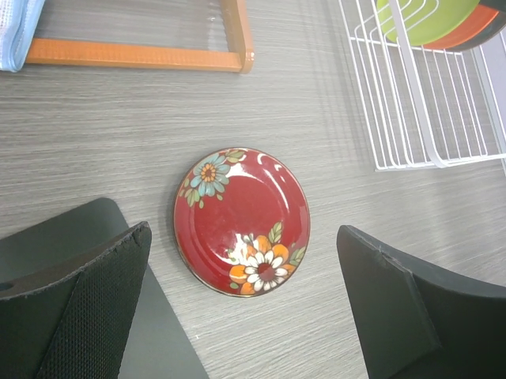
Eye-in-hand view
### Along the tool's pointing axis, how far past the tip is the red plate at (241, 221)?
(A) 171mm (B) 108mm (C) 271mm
(B) 108mm

